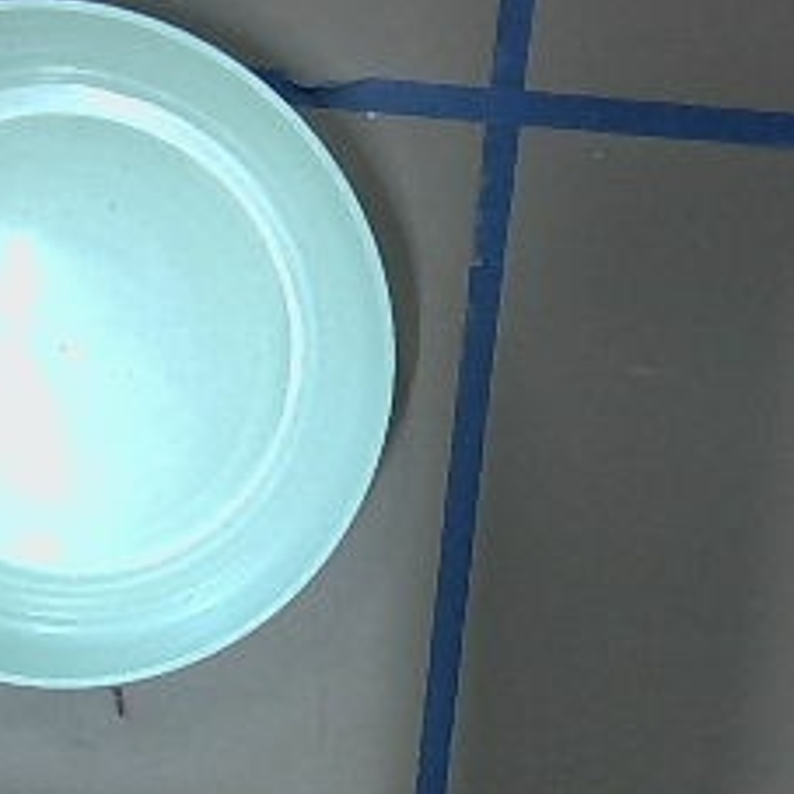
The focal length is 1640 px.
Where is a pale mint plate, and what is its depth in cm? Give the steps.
Location: (43, 327)
Endpoints: (48, 1), (48, 683)
Span in the image = 683 - 1 = 682 px
Physical span: about 19.5 cm
Depth = focal length * physical span / span in the image = 1640 * 19.5 / 682 = 46.9 cm
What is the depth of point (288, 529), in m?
0.48
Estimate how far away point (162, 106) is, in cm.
45.9
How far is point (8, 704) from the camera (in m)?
0.52
